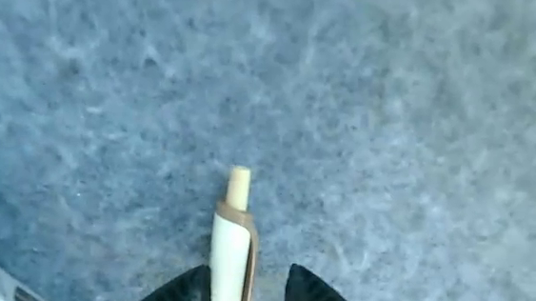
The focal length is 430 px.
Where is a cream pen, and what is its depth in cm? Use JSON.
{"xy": [229, 254], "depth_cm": 11.4}
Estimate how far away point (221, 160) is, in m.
0.12
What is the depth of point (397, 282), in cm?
13.1
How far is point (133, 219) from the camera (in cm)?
12.3
